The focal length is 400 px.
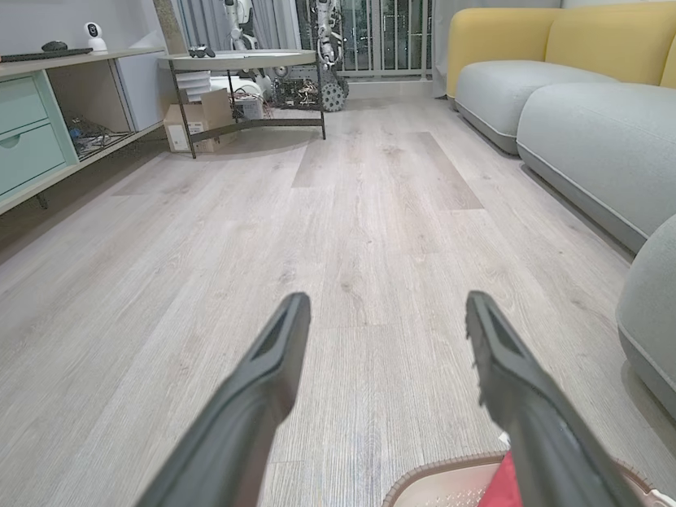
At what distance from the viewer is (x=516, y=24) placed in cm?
249.2

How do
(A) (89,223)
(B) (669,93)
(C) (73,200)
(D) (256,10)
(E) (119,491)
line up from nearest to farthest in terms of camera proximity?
(E) (119,491) → (B) (669,93) → (A) (89,223) → (C) (73,200) → (D) (256,10)

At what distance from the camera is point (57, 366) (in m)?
0.886

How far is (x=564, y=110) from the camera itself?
1.297 meters

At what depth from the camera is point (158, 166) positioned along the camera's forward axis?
2.104 m

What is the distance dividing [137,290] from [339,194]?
78.7 centimetres

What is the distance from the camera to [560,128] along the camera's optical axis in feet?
4.280

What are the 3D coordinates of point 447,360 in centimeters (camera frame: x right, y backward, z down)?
(21.7, -76.8, 21.2)

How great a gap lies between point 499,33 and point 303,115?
1.474 metres

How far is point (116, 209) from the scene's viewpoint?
1.635 meters

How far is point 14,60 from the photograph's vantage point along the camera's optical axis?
1755mm

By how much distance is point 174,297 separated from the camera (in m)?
1.068

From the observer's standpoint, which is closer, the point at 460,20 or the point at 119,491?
the point at 119,491

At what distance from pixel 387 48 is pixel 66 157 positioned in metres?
2.999

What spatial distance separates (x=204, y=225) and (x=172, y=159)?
0.948 metres

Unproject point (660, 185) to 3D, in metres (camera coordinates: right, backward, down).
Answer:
(0.750, -0.820, -0.160)

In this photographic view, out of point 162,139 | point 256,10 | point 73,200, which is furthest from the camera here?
point 256,10

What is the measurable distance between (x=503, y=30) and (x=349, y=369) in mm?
2692

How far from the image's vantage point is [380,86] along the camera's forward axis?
363.4 centimetres

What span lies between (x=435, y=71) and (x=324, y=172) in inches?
89.06

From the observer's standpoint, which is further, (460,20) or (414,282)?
(460,20)

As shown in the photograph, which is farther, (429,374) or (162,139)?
(162,139)

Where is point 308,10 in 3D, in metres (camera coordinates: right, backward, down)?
(-0.253, -3.485, -2.113)
